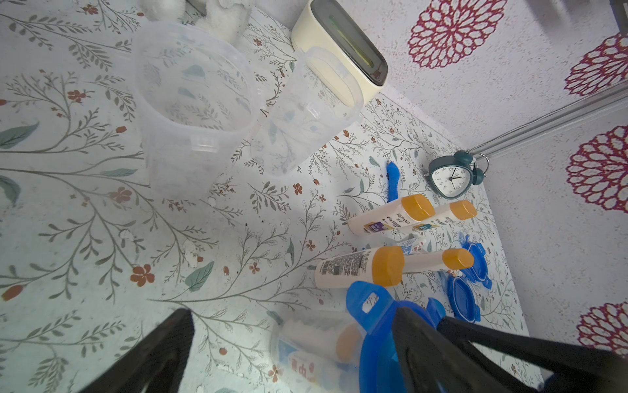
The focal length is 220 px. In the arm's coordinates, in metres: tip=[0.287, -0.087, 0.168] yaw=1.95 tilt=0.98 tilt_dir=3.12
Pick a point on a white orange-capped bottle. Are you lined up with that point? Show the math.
White orange-capped bottle: at (409, 210)
Spot straight below the gripper: (218, 305)
Gap right in the picture: about 0.204 m
Gap up in the picture: about 0.101 m
Picture right, in the arm's axes = (cos(yaw), sin(yaw)) = (cos(1.95), sin(1.95)) = (-0.370, 0.929)
Picture up, in the arm's axes = (-sin(yaw), cos(yaw)) = (-0.929, -0.370)
Move = gap right * picture right + gap up * picture up = 0.204 * (-0.370, 0.929) + 0.101 * (-0.929, -0.370) = (-0.169, 0.152) m
New position = tip + move = (0.287, -0.087) + (-0.169, 0.152) = (0.118, 0.065) m
Distance to move = sqrt((-0.169)^2 + 0.152^2) = 0.227 m
Lined up (within 0.02 m)? 0.227 >= 0.02, so no
